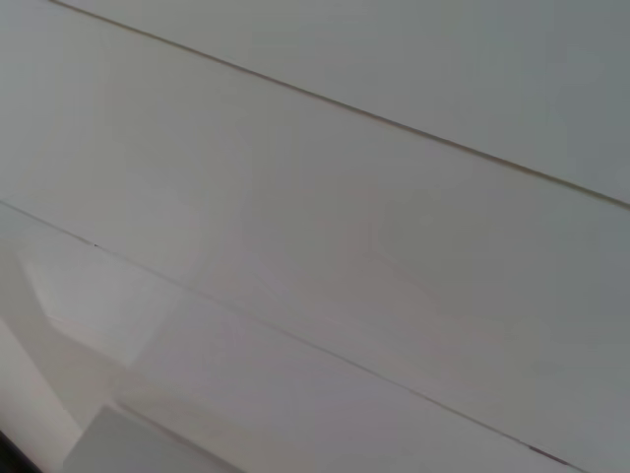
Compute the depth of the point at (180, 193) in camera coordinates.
65.1 cm
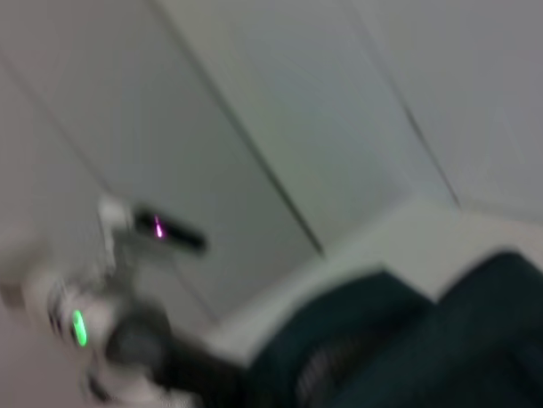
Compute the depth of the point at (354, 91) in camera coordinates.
70.1 cm
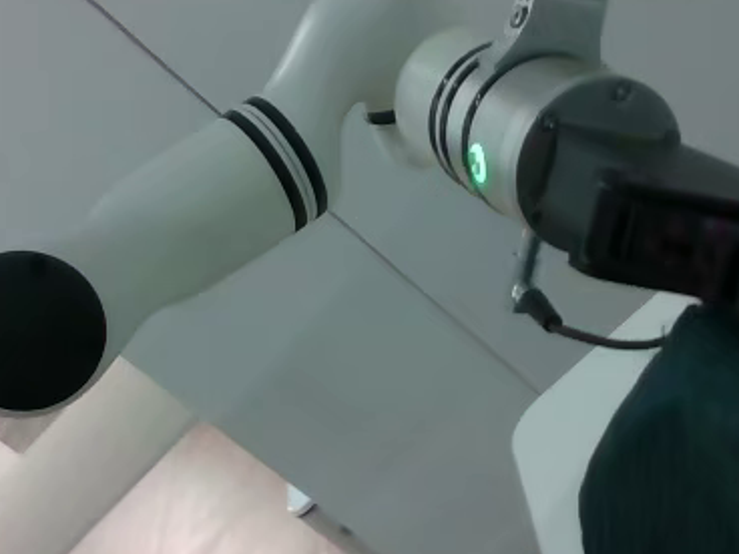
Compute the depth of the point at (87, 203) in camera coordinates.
157.0 cm
